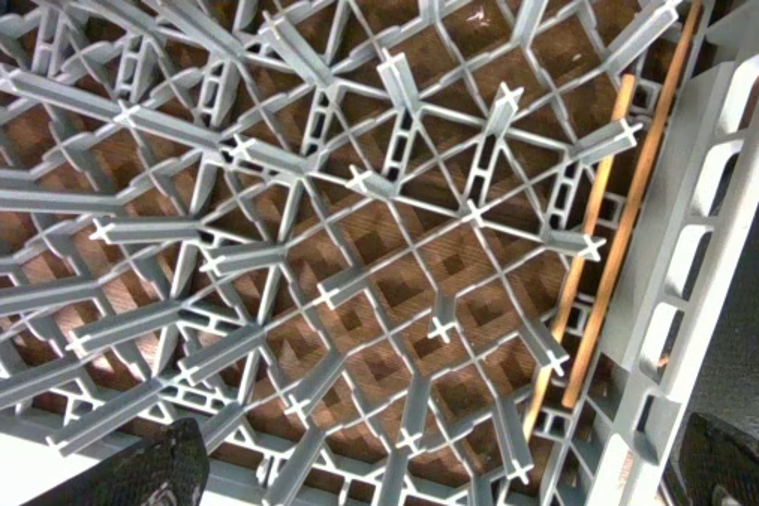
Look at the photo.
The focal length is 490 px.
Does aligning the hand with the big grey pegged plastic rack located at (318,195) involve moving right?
no

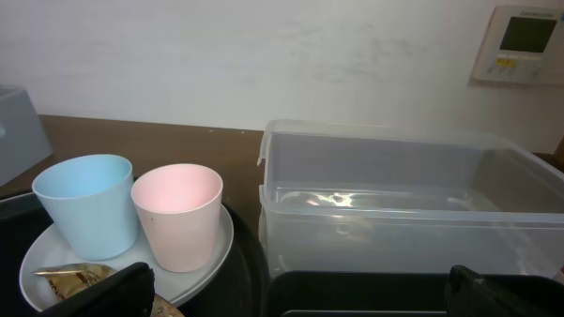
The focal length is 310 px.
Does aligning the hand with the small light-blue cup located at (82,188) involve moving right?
no

